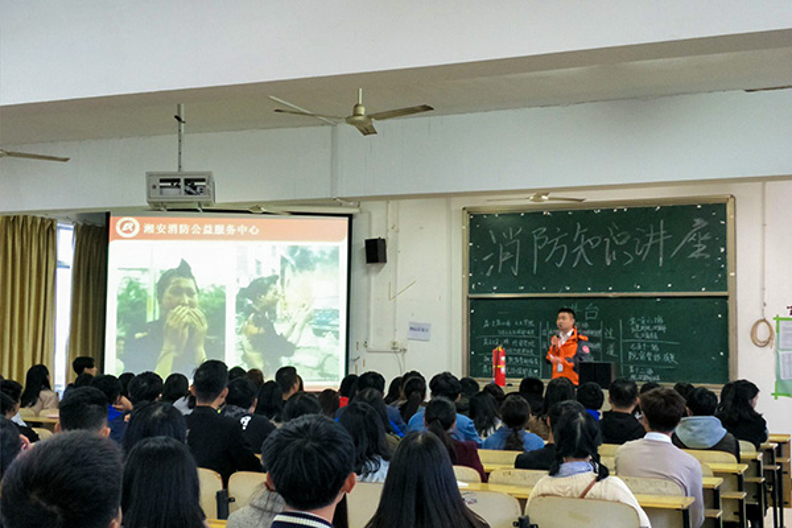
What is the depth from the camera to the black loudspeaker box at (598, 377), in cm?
752.0
